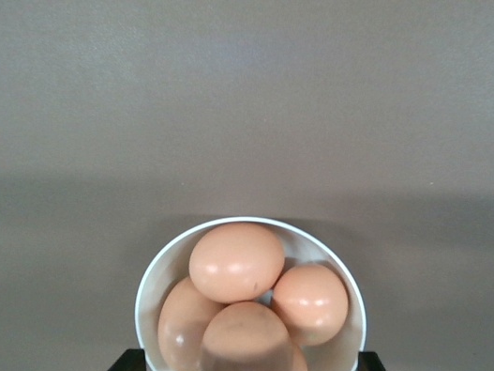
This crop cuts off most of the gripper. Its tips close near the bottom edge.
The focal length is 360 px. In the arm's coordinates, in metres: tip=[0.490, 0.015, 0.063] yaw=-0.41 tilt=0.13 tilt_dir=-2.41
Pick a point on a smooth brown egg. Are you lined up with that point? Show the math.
Smooth brown egg: at (246, 343)
Spot straight below the gripper: (254, 359)
Gap right in the image ≈ -0.004 m
Gap up in the image ≈ 0.008 m
Image right, in the arm's axes = (cos(yaw), sin(yaw)) = (cos(-0.41), sin(-0.41)) = (0.917, -0.399)
Image up, in the arm's axes = (-sin(yaw), cos(yaw)) = (0.399, 0.917)
Move = gap right × image right + gap up × image up = -0.004 × (0.917, -0.399) + 0.008 × (0.399, 0.917) = (0.000, 0.009) m
Goal = tip + move = (0.490, 0.015) + (0.000, 0.009) = (0.490, 0.024) m
Distance to move = √(0.000² + 0.009²) = 0.009 m
Lined up (within 0.02 m)? 0.009 < 0.02, so yes
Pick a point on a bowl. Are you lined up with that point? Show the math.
Bowl: at (334, 359)
Spot straight below the gripper: (254, 359)
Gap right in the image ≈ 0.040 m
Gap up in the image ≈ -0.023 m
Image right, in the arm's axes = (cos(yaw), sin(yaw)) = (cos(-0.41), sin(-0.41)) = (0.917, -0.399)
Image up, in the arm's axes = (-sin(yaw), cos(yaw)) = (0.399, 0.917)
Move = gap right × image right + gap up × image up = 0.040 × (0.917, -0.399) + (-0.023) × (0.399, 0.917) = (0.028, -0.037) m
Goal = tip + move = (0.490, 0.015) + (0.028, -0.037) = (0.518, -0.022) m
Distance to move = √(0.028² + (-0.037)²) = 0.046 m
Lined up (within 0.02 m)? 0.046 ≥ 0.02, so no
